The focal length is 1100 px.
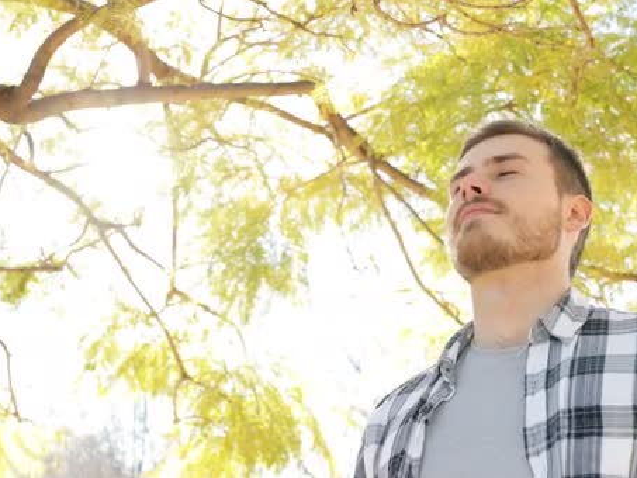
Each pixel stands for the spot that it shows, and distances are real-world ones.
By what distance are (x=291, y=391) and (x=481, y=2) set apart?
1199 mm

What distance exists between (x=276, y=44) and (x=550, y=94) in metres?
0.60

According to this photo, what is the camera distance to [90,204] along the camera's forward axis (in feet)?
9.14

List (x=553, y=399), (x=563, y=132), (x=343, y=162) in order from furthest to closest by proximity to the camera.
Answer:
(x=343, y=162), (x=563, y=132), (x=553, y=399)

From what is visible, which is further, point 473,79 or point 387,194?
point 387,194

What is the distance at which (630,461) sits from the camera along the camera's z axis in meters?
0.93

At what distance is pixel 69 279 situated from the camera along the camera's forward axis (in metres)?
2.94

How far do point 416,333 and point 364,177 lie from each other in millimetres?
592

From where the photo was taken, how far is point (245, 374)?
2.91 m

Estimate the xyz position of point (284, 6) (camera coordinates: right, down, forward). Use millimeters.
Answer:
(-69, -474, 2240)

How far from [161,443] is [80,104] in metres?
1.60

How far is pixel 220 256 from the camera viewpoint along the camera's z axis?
8.88 feet

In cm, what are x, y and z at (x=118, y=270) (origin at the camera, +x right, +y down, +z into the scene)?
(-55, 9, 304)

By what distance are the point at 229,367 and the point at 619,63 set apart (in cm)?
141

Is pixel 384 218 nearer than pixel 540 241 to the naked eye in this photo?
No

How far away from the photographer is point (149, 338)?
2.96m

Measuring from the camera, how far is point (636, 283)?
2.68 meters

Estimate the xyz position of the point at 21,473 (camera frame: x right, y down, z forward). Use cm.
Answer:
(-90, 71, 334)

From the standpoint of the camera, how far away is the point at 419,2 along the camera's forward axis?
205 centimetres

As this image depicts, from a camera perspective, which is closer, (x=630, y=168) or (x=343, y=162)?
(x=630, y=168)

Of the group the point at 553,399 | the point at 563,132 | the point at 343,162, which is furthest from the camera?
the point at 343,162

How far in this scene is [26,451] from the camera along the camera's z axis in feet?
10.8

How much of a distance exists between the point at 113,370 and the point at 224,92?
41.9 inches
